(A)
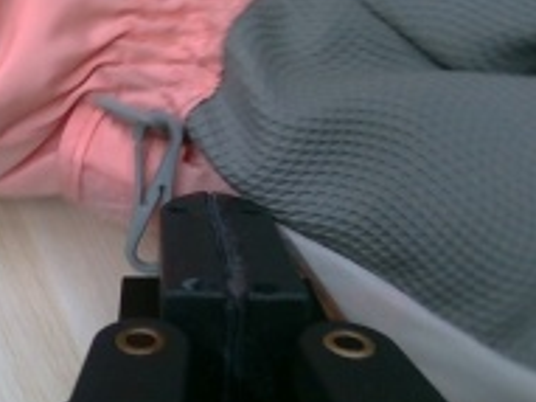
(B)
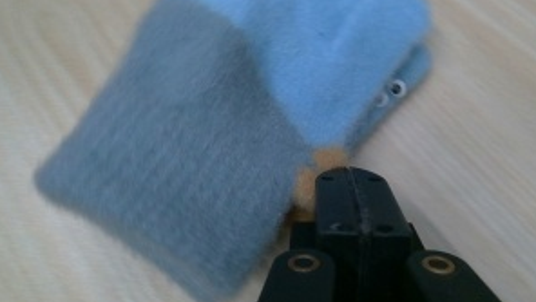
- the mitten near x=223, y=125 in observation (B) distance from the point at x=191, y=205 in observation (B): 3 centimeters.
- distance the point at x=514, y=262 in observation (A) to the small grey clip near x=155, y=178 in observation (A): 5 centimeters.
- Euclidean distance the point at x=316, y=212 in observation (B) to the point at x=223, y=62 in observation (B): 7 centimeters.
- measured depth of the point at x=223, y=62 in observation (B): 13 centimeters.
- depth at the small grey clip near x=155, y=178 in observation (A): 10 centimeters.
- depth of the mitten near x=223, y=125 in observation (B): 12 centimeters.
